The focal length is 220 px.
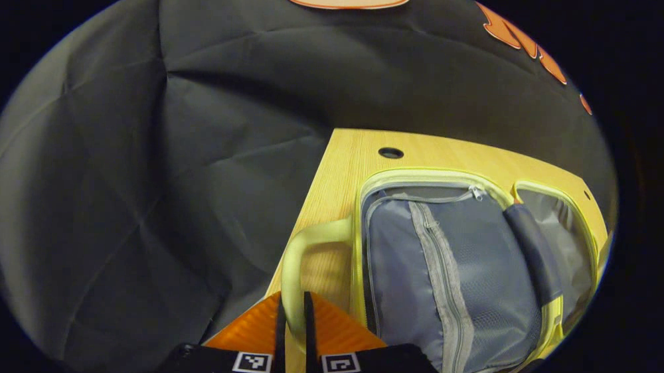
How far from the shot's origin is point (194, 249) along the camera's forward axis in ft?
1.992

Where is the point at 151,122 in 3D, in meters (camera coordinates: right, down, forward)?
(-0.491, -0.232, 0.415)

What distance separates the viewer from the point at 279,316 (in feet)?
0.311

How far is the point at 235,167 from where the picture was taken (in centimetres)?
62.4

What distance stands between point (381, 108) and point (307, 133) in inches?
9.63

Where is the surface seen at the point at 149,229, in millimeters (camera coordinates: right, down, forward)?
(-529, 129, 438)

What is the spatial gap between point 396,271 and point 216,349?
7.08 inches

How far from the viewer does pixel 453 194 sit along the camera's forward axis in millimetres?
283

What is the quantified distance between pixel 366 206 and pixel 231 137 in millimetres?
516

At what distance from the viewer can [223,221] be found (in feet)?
2.196

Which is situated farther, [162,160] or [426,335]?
[162,160]

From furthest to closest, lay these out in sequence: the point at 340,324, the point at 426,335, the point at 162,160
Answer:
the point at 162,160, the point at 426,335, the point at 340,324

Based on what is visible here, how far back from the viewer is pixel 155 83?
385 mm

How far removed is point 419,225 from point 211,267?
0.773m

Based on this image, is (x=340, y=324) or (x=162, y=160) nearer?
(x=340, y=324)

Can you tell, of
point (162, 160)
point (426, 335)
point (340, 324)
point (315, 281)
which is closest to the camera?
point (340, 324)

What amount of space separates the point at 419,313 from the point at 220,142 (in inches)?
26.16

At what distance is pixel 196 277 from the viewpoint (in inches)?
24.34

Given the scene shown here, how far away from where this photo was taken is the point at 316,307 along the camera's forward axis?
110 mm

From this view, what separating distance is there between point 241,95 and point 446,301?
0.680 metres

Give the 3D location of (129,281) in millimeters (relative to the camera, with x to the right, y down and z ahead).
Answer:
(-573, 295, 340)

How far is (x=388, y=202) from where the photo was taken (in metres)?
0.274

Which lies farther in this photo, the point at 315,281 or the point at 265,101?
the point at 265,101
